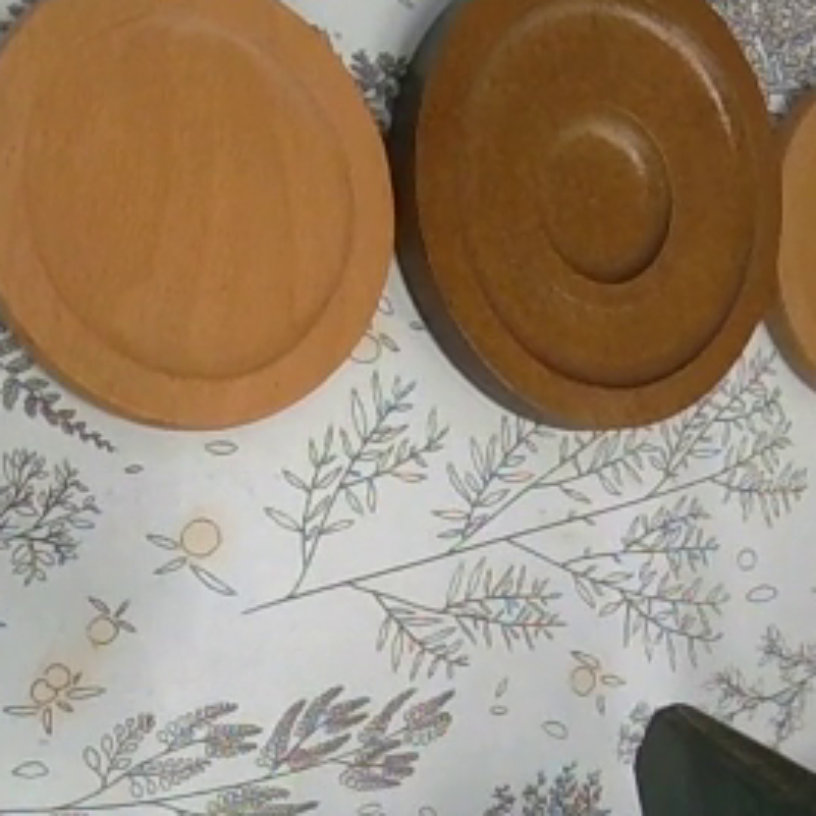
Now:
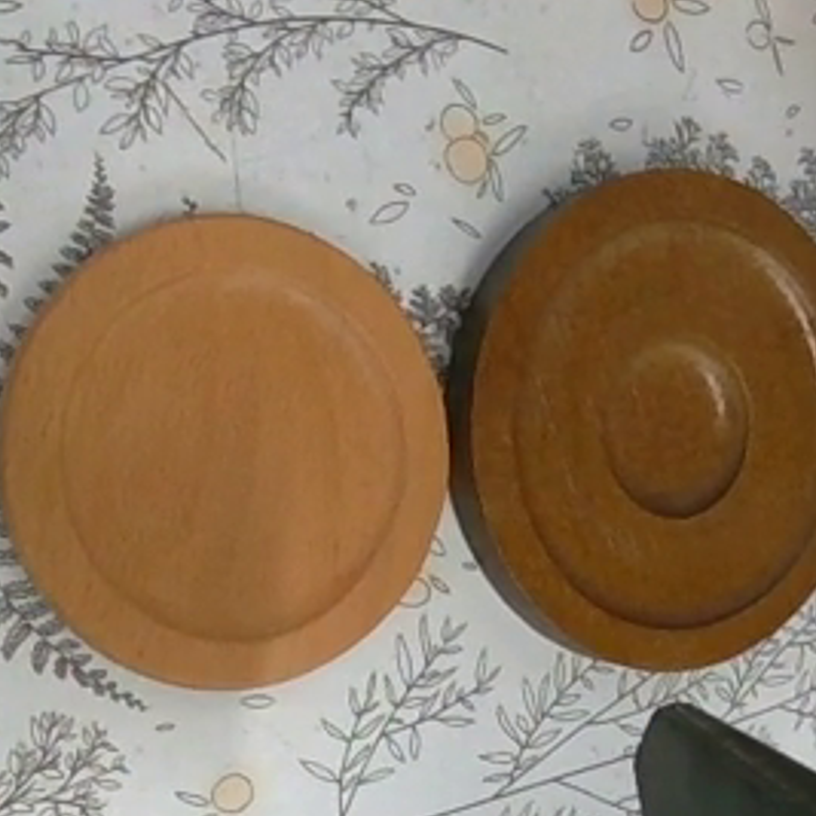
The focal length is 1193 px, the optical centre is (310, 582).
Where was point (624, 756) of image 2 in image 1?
[570, 521]
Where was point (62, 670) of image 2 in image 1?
[32, 408]
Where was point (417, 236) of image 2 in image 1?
[355, 3]
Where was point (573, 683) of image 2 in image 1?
[517, 445]
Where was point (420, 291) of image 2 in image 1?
[359, 56]
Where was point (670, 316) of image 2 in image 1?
[595, 88]
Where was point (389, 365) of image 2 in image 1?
[335, 119]
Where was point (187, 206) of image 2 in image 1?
out of view
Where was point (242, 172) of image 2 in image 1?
out of view
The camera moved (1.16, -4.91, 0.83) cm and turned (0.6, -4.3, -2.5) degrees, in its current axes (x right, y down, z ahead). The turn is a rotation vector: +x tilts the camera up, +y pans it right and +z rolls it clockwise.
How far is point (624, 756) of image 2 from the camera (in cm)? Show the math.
Match in image 1: (570, 521)
Lens distortion: small
Without the rotation = (570, 521) rotated by (-0.6, 4.3, 2.5) degrees = (668, 546)
Parallax in y = 546 - 756 = -210 px
Pixels from centre = 546 - 582 = -36 px
Depth = (focal length * move down - pixels from centre * move ahead) / parallax = (1193 * (-4.91) - (-36) * 0.83) / (-210) = (-5857.63 - (-29.88)) / (-210) = -5827.75 / (-210) = 27.8 cm
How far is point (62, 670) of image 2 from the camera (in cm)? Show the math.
Match in image 1: (32, 408)
Lens distortion: small
Without the rotation = (32, 408) rotated by (-0.6, 4.3, 2.5) degrees = (133, 413)
Parallax in y = 413 - 670 = -257 px
Pixels from centre = 413 - 582 = -169 px
Depth = (focal length * move down - pixels from centre * move ahead) / parallax = (1193 * (-4.91) - (-169) * 0.83) / (-257) = (-5857.63 - (-140.27)) / (-257) = -5717.36 / (-257) = 22.2 cm
